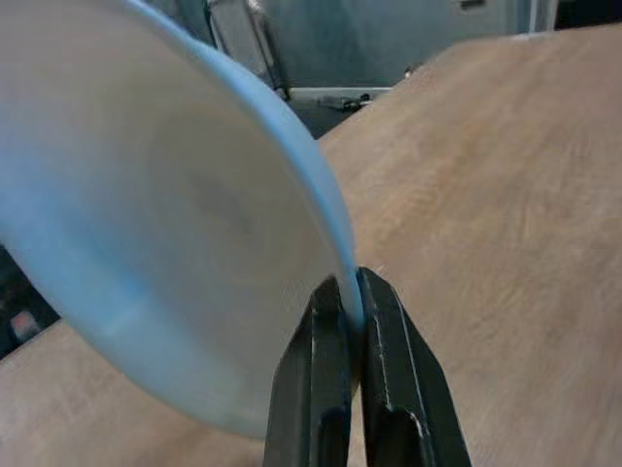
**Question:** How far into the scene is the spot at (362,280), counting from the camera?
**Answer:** I'd estimate 0.088 m.

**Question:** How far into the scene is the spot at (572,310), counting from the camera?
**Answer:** I'd estimate 0.243 m.

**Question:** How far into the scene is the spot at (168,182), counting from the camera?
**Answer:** I'd estimate 0.142 m.

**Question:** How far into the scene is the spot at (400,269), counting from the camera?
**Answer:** I'd estimate 0.313 m.

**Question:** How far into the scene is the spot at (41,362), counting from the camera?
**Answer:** I'd estimate 0.352 m.

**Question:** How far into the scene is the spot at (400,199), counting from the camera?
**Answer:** I'd estimate 0.392 m.

